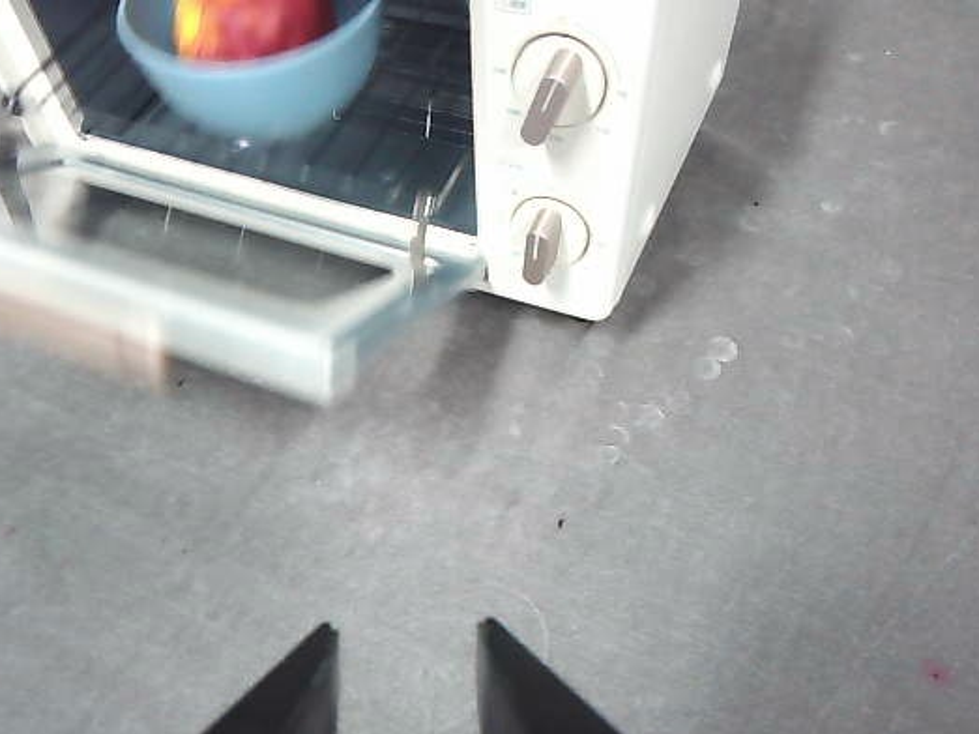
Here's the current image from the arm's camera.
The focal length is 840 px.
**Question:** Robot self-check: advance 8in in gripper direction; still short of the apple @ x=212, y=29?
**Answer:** yes

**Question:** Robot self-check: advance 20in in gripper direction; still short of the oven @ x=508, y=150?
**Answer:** no

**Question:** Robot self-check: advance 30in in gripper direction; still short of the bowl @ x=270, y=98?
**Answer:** no

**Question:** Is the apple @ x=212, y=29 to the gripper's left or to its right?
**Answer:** left

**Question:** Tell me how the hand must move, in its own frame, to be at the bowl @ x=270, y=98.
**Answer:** It's 2.5in left, 3.2in up and 12.8in forward in the gripper's frame.

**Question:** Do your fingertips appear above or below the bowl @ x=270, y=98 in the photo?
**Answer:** The fingertips appear below the bowl @ x=270, y=98 in the photo.

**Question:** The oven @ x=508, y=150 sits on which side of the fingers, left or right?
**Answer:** Easy: right.

